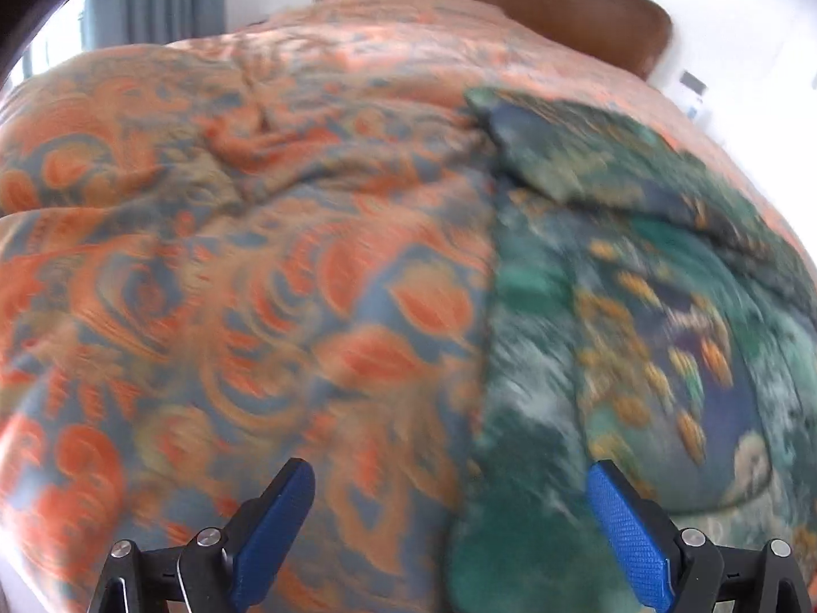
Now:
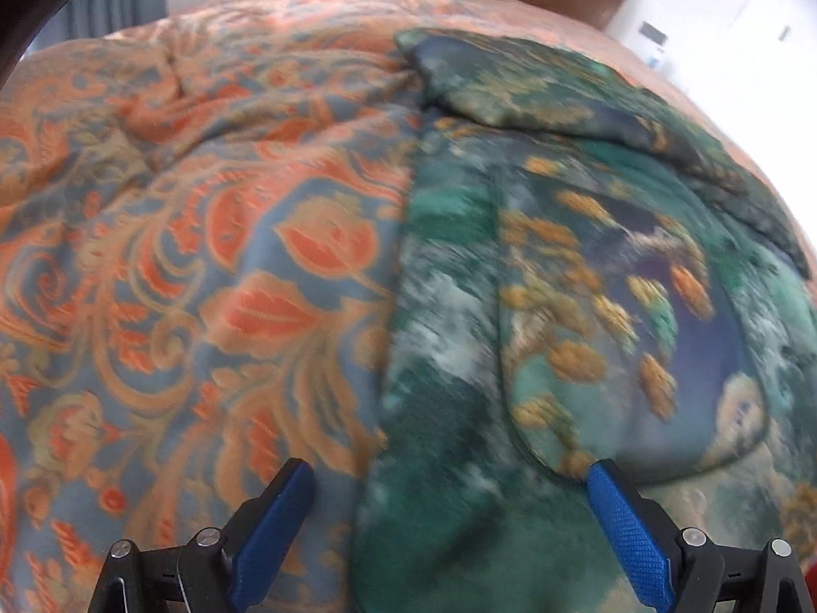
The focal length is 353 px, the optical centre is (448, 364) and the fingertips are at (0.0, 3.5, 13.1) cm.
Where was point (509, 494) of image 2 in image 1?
[580, 514]
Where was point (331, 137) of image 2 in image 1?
[422, 202]
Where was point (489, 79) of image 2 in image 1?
[557, 156]
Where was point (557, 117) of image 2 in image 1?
[614, 197]
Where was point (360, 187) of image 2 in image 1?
[452, 255]
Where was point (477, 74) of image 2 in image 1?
[547, 150]
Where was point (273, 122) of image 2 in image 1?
[365, 174]
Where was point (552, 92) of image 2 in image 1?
[611, 172]
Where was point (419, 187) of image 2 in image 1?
[505, 262]
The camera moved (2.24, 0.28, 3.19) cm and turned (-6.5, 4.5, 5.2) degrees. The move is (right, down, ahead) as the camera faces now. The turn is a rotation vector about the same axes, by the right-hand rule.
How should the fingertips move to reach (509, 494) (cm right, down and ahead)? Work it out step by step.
Same point in image 1: (580, 514)
Lens distortion: too large to triangulate
Depth by eye ≈ 9.5 cm
Right of the camera ≈ 1.8 cm
Down from the camera ≈ 3.7 cm
From the fingertips = (right, down, depth) - fingertips = (1.8, 3.7, 9.5) - (0.0, 3.5, 13.1) = (1.8, 0.2, -3.6) cm
Between the fingers? maybe
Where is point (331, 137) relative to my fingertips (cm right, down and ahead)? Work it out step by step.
Same point in image 1: (422, 202)
Lens distortion: too large to triangulate
Depth by eye ≈ 15.9 cm
Right of the camera ≈ -6.5 cm
Down from the camera ≈ -12.6 cm
From the fingertips = (right, down, depth) - fingertips = (-6.5, -12.6, 15.9) - (0.0, 3.5, 13.1) = (-6.5, -16.1, 2.8) cm
Between the fingers? no
